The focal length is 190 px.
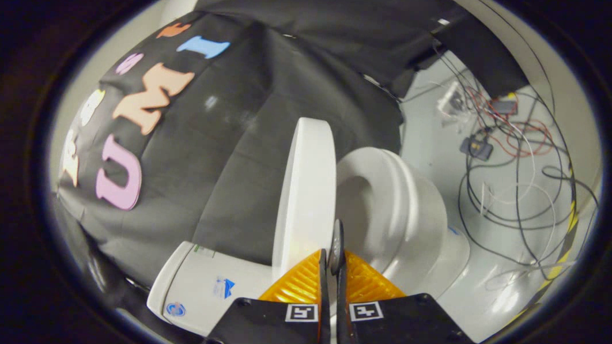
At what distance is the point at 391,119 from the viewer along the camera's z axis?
84.8 centimetres

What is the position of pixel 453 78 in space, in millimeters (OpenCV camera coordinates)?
(554, -442, 479)

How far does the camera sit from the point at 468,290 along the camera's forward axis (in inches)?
7.65

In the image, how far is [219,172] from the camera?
628 mm

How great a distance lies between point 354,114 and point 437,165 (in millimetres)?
446

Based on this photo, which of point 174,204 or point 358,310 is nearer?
point 358,310

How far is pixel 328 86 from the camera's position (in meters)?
0.75

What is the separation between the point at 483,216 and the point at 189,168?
88.6cm

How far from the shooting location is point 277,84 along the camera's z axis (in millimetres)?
706

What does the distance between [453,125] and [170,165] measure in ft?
3.26

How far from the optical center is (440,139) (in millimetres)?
507

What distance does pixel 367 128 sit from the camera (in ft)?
2.62

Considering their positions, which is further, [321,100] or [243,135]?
[321,100]

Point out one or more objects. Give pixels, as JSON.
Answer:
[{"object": "toilet lid", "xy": [305, 196]}]

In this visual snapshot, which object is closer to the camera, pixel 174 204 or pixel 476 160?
pixel 476 160

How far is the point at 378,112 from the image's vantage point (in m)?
0.83

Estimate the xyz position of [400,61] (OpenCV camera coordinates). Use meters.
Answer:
(0.443, -0.648, 0.699)

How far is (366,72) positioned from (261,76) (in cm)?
52.8
